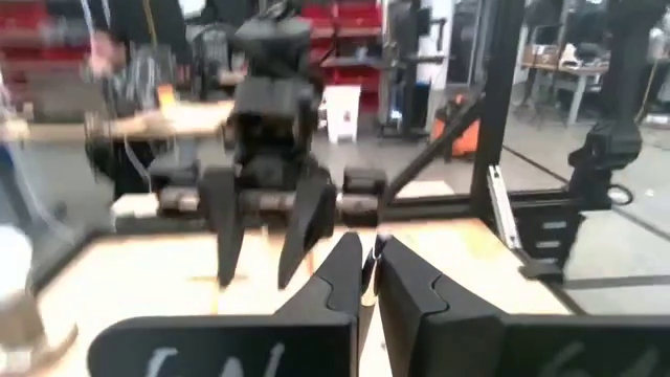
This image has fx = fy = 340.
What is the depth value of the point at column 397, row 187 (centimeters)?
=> 64.2 cm
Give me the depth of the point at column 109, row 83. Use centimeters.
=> 205.9 cm
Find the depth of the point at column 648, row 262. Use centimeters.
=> 189.6 cm
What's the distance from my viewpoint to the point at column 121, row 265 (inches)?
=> 21.2 in
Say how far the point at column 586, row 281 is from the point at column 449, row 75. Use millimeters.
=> 2871 mm
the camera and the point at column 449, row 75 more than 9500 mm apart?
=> nope
